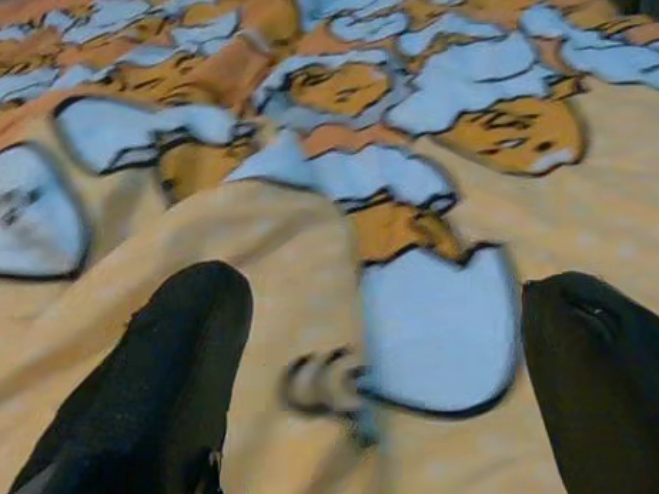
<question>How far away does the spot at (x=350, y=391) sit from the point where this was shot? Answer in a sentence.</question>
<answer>From where the picture was taken, the spot at (x=350, y=391) is about 25.7cm away.</answer>
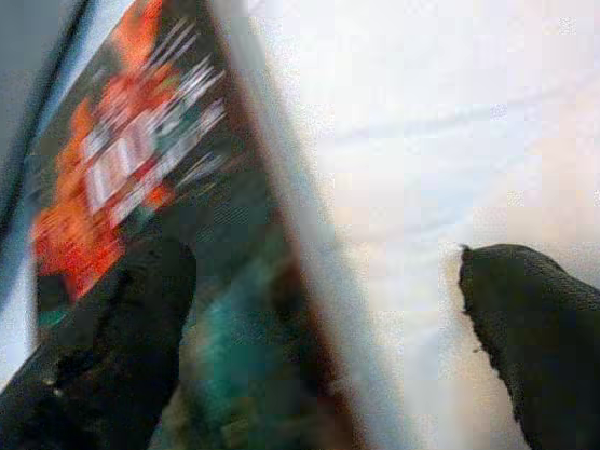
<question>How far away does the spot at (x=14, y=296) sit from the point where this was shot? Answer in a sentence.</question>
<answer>From where the picture was taken, the spot at (x=14, y=296) is about 24.0cm away.</answer>
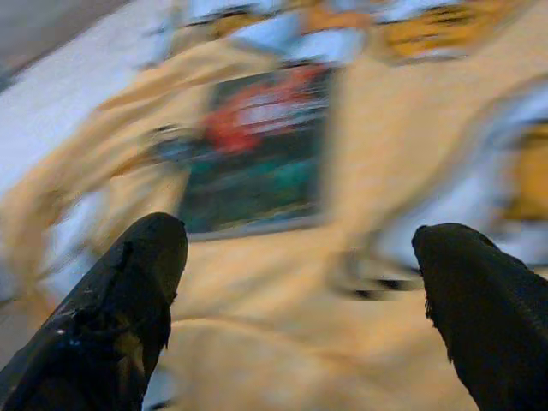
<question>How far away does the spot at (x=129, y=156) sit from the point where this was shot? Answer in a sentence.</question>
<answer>From where the picture was taken, the spot at (x=129, y=156) is about 35.3cm away.</answer>
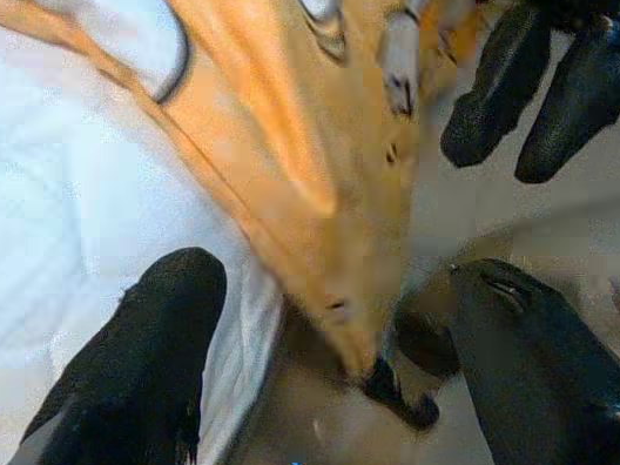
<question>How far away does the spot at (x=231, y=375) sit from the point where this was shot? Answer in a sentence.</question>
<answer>From where the picture was taken, the spot at (x=231, y=375) is about 25.0cm away.</answer>
